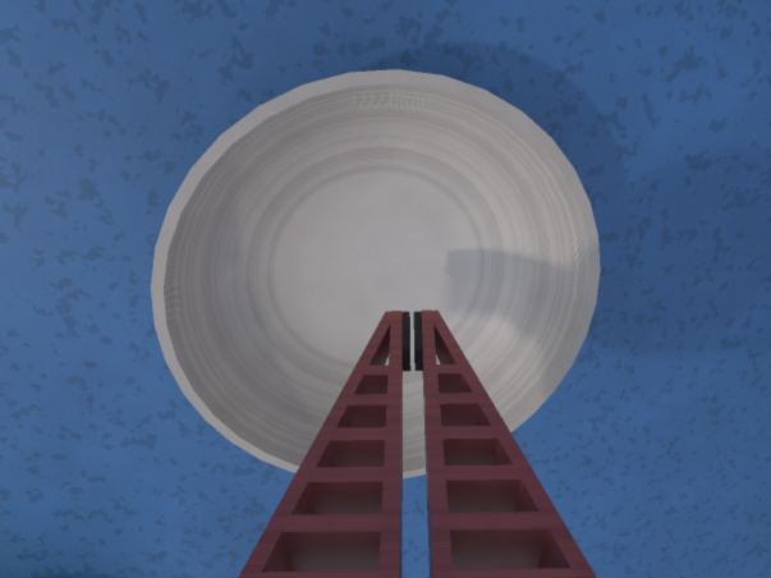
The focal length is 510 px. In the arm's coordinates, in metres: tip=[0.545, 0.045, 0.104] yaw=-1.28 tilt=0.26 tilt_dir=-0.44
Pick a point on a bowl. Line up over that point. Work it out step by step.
Bowl: pixel (366, 242)
Going straight down, the gripper lands at: (394, 277)
Error right in the image: about -0.009 m
Error up in the image: about 0.013 m
Image right, in the arm's axes = (cos(yaw), sin(yaw)) = (cos(-1.28), sin(-1.28)) = (0.287, -0.958)
Image up, in the arm's axes = (-sin(yaw), cos(yaw)) = (0.958, 0.287)
Move = error right * image right + error up * image up = -0.009 * (0.287, -0.958) + 0.013 * (0.958, 0.287) = (0.010, 0.012) m
Target = tip + move = (0.545, 0.045) + (0.010, 0.012) = (0.555, 0.057) m
Distance to move = sqrt(0.010^2 + 0.012^2) = 0.016 m
Lined up already (within 0.02 m)? 0.016 < 0.02, so yes
